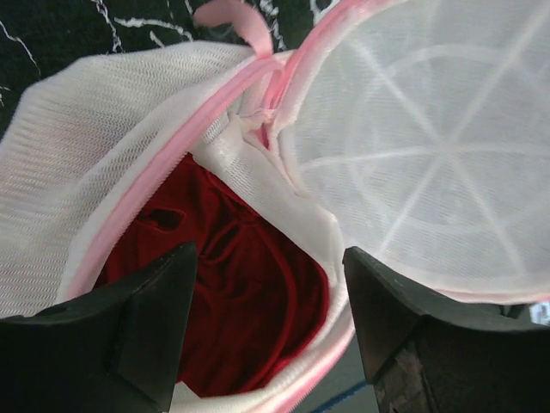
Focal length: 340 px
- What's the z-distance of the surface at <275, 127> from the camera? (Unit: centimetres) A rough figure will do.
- About 15 centimetres.
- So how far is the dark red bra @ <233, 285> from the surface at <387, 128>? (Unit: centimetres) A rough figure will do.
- About 11 centimetres.
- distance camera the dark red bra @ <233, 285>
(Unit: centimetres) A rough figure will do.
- About 17 centimetres.
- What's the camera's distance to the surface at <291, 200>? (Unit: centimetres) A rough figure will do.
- About 14 centimetres.
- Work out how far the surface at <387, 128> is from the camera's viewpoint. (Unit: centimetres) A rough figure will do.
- About 15 centimetres.
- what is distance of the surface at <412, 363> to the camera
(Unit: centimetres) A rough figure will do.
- About 8 centimetres.
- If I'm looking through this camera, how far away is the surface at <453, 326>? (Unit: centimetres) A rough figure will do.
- About 6 centimetres.
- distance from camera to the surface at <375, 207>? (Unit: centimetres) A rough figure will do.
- About 17 centimetres.
